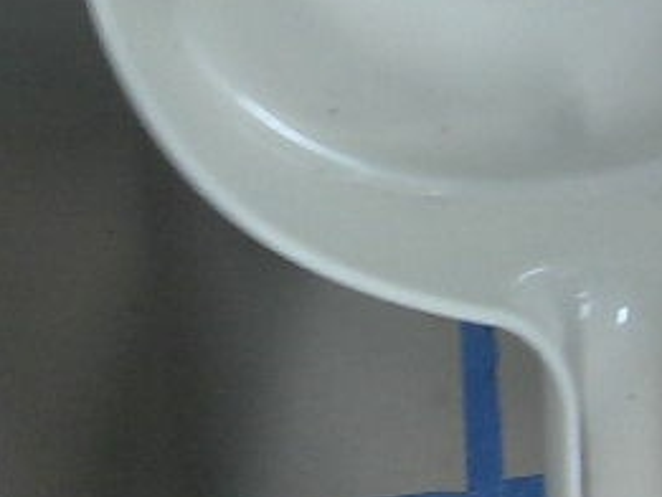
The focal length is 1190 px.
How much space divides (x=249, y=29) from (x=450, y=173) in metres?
0.07

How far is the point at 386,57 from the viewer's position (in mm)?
303

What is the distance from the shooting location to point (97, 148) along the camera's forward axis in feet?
1.03

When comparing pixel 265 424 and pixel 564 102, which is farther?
pixel 265 424

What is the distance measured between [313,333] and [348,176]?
0.05 m

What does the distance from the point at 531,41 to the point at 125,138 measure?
11.0cm

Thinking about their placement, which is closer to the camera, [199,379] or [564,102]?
[564,102]

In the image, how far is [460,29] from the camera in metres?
0.30

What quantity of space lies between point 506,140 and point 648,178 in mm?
38

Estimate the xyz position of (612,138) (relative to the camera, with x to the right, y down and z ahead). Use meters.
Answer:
(0.073, -0.029, 0.313)

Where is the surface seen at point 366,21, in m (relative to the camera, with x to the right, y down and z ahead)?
(0.009, -0.058, 0.299)

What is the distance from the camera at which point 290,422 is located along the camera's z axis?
0.34 meters

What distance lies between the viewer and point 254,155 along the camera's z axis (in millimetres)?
298

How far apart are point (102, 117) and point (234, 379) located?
8.3 cm

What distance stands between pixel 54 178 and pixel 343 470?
0.386 ft

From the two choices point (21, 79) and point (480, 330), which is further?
point (480, 330)

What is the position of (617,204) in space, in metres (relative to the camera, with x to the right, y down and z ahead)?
(0.073, -0.012, 0.308)

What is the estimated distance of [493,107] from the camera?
30.9 cm

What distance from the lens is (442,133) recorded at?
0.31 m

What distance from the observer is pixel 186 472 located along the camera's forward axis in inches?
13.49

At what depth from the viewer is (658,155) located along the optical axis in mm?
316
